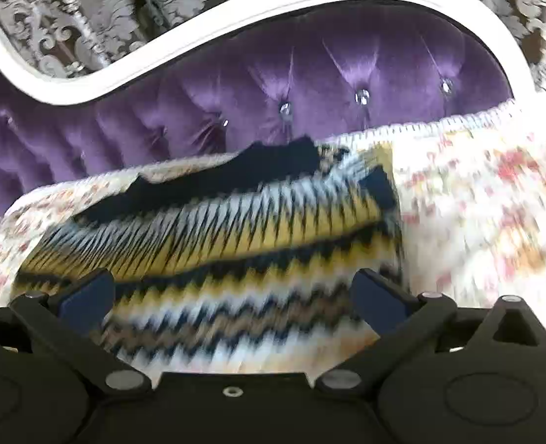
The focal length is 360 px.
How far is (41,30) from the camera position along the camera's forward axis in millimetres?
461

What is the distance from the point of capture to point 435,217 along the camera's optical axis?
28.5cm

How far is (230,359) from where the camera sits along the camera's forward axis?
229mm

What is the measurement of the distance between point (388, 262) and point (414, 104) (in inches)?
8.57

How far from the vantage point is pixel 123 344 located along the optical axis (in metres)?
0.259

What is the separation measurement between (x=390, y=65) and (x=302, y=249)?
230 mm

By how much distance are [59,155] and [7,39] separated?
258 mm

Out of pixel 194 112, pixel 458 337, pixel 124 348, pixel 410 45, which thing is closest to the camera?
pixel 458 337

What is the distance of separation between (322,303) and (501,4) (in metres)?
0.402

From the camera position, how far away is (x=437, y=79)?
1.165ft

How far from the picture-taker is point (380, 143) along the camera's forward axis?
377mm

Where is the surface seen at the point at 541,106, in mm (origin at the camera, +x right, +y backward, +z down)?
(328, -335, -125)

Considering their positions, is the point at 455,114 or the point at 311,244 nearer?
the point at 311,244

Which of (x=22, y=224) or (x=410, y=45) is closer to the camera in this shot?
(x=410, y=45)

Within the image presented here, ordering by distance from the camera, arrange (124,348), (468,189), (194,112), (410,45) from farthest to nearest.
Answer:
1. (194,112)
2. (410,45)
3. (468,189)
4. (124,348)

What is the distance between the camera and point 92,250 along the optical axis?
0.347 meters

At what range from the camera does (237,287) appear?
271mm

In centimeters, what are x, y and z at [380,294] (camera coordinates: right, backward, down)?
(3.4, -11.2, 2.3)

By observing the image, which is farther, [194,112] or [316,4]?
[194,112]

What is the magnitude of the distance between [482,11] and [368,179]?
0.835ft

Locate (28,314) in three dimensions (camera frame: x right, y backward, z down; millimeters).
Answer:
(-57, -71, 24)

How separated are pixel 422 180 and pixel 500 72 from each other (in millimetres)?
180

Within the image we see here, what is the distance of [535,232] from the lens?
232mm
